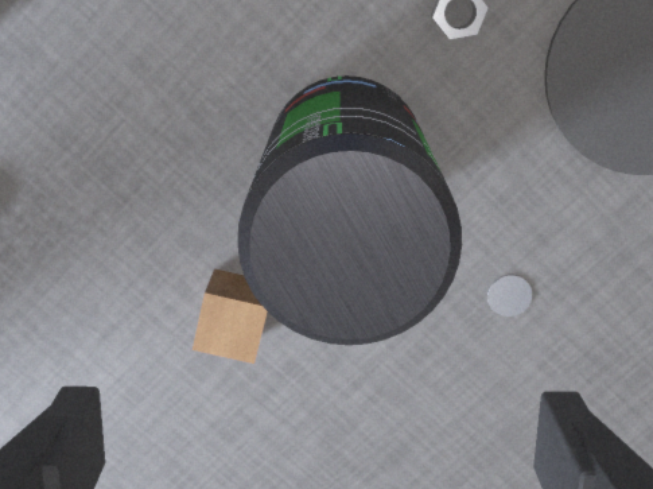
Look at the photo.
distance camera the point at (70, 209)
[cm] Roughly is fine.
~36 cm.
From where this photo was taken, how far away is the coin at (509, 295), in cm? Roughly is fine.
~37 cm.
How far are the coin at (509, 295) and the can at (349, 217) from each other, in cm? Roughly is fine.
~16 cm.
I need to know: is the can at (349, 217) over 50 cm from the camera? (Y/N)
N.
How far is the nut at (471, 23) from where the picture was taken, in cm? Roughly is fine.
~32 cm.
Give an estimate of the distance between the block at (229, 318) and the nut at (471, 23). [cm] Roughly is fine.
~16 cm.
